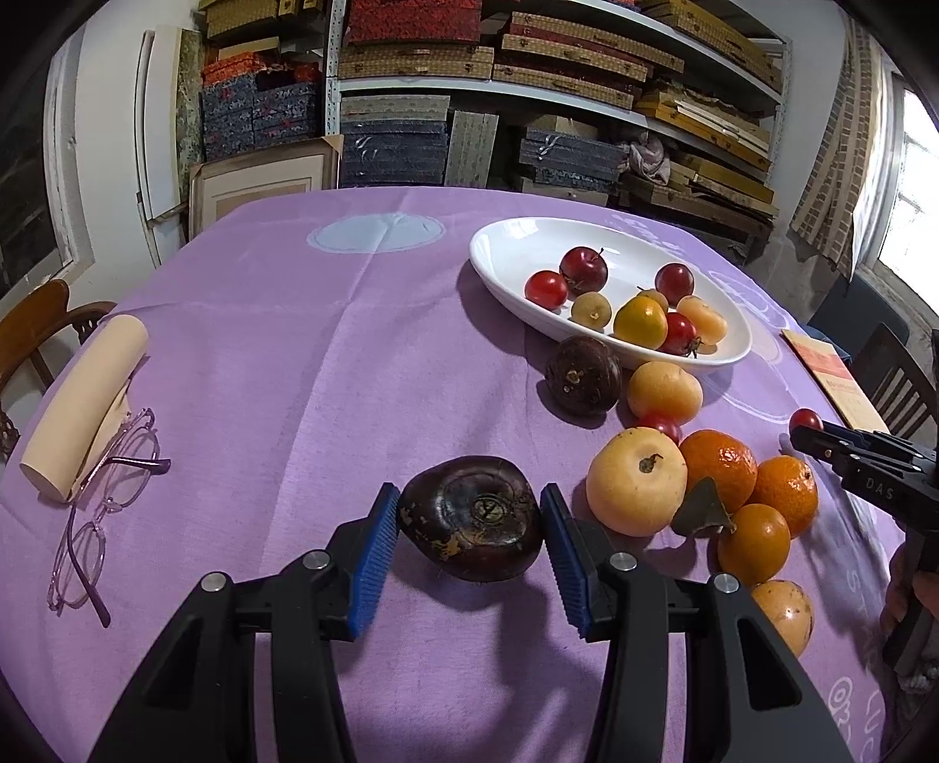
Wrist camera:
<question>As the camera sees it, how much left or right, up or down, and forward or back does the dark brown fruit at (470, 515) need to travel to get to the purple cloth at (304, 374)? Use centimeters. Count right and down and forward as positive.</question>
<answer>(-9.9, -4.9, 9.4)</answer>
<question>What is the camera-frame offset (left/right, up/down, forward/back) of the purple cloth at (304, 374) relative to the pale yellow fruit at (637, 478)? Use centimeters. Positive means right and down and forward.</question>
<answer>(-16.4, -4.5, 7.0)</answer>
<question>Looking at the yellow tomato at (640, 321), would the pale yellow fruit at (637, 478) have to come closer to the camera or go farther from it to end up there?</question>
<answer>farther</answer>
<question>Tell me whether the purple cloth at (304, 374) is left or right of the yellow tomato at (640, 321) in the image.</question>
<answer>left</answer>
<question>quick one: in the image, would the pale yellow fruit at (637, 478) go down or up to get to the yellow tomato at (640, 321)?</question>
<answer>up</answer>
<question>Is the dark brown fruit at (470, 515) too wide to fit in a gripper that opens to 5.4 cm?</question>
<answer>no</answer>
